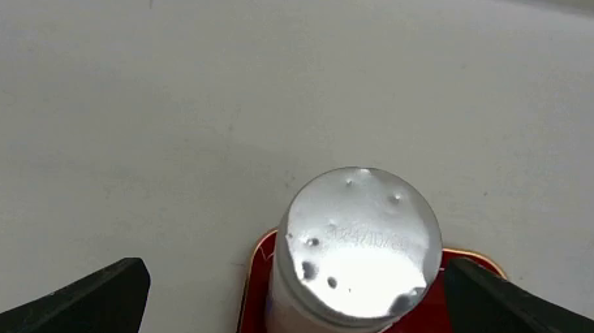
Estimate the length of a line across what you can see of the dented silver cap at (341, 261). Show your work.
Real span ≈ 5.5 cm
Opposite edges: (295, 196), (388, 327)
Span in pixels = √((388 - 295)² + (327 - 196)²) = 161 px
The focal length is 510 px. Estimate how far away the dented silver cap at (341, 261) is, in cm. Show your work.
Distance = focal length · real span / span in pixels = 510 · 5.5 / 161 = 17.4 cm
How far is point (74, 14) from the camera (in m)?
0.382
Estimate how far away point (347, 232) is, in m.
0.176
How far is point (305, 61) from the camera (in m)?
0.391
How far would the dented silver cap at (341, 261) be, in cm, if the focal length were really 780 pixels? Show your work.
Distance = focal length · real span / span in pixels = 780 · 5.5 / 161 = 26.6 cm
